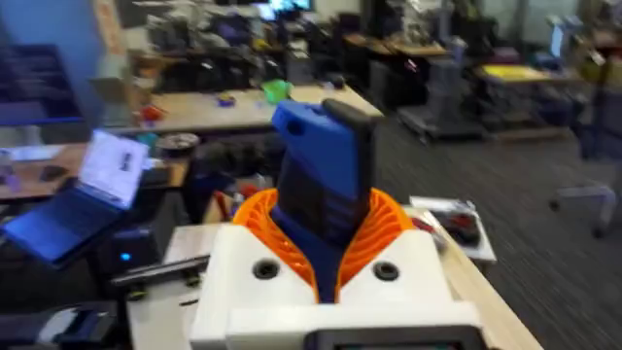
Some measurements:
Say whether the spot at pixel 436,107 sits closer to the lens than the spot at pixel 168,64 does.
yes
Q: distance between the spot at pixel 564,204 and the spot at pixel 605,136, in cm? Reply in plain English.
My estimate is 65 centimeters.
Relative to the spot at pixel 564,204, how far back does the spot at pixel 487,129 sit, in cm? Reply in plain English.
Approximately 115 centimeters.
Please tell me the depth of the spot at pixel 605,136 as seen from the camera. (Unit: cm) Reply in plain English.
Approximately 220 centimeters.
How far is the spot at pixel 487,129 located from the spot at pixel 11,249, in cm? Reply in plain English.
They're about 427 centimeters apart.
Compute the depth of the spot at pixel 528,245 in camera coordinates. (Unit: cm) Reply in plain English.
222 centimeters or so.
